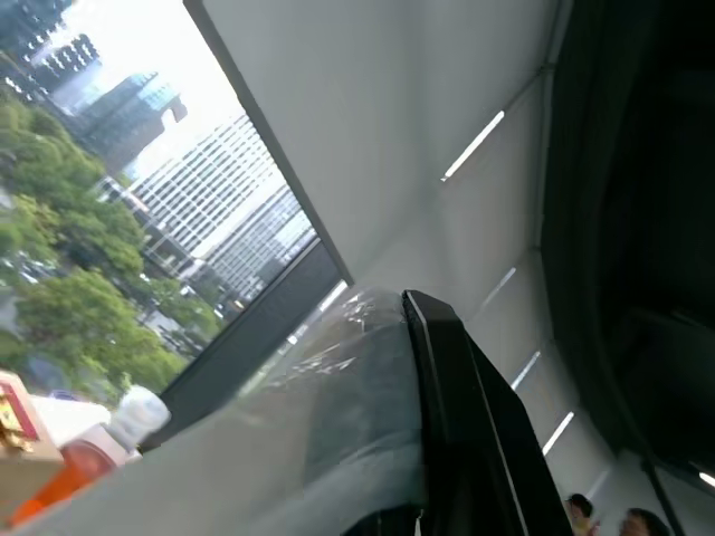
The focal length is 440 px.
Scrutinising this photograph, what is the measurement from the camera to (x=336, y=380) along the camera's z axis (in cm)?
7.6

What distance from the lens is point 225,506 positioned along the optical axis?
0.225ft

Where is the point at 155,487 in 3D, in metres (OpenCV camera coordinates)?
(-0.035, 0.038, 0.076)

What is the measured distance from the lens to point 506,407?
0.222ft

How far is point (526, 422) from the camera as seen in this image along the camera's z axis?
6.7cm

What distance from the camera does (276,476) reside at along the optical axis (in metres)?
0.069

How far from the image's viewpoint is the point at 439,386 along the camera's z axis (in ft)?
0.216

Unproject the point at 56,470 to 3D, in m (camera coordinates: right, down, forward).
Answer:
(-0.265, 0.179, 0.387)

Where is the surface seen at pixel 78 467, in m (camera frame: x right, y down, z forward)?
(-0.298, 0.214, 0.470)

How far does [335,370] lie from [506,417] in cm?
2.9

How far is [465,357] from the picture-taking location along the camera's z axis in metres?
0.072

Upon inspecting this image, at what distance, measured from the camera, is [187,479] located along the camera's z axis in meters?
0.073

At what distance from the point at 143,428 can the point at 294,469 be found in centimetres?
52.2

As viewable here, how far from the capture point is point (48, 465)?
37.8cm
